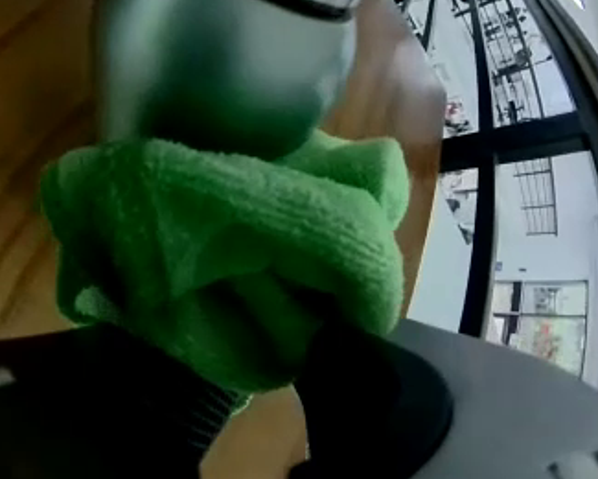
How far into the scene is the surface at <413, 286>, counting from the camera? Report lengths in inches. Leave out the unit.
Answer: 12.0
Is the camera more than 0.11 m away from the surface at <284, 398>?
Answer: Yes
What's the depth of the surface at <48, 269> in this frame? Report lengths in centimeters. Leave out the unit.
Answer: 10.1
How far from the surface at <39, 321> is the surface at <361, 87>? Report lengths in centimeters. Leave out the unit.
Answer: 31.4
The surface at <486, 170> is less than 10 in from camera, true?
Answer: No
